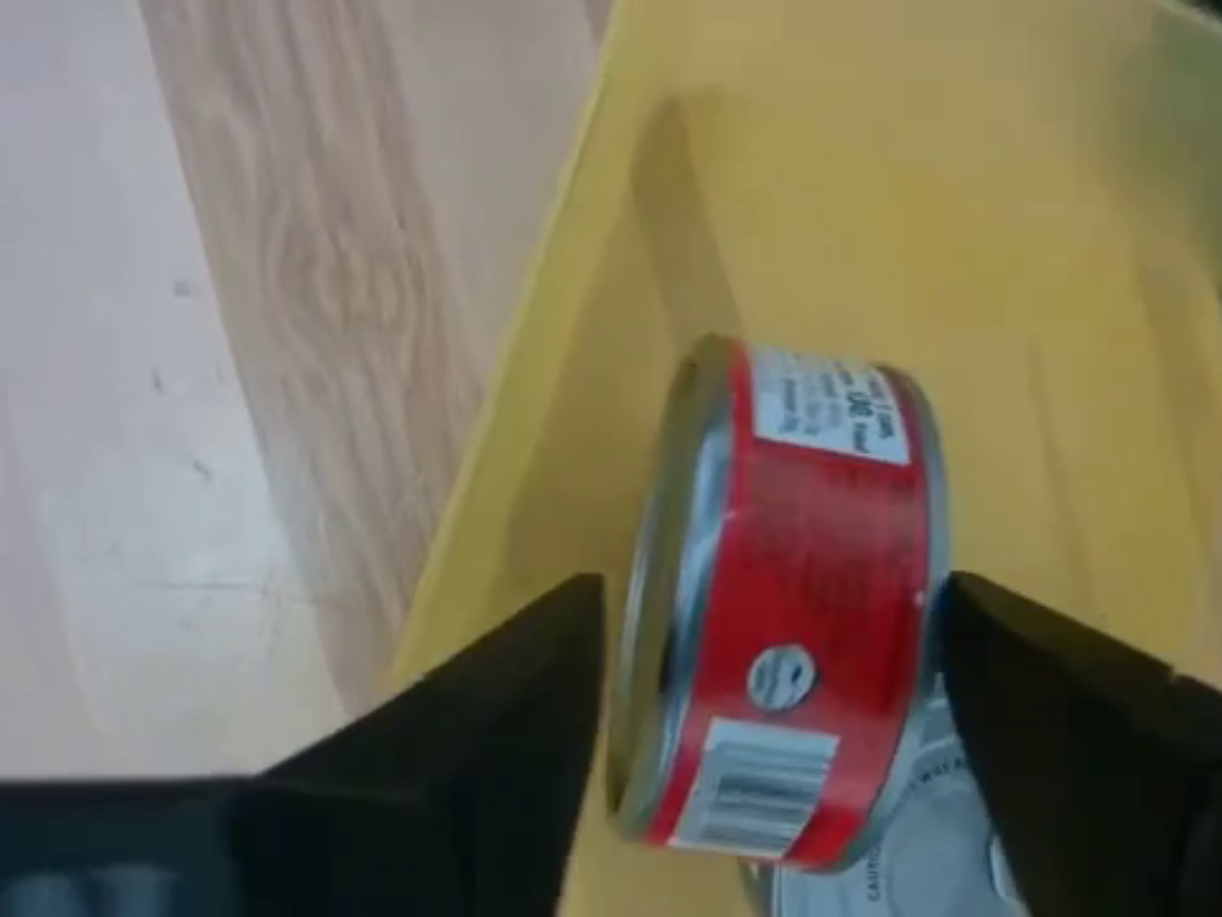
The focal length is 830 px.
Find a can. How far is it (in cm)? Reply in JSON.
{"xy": [770, 691], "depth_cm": 9.4}
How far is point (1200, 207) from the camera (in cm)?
18.1
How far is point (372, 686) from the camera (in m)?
0.171
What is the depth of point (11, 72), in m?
0.162
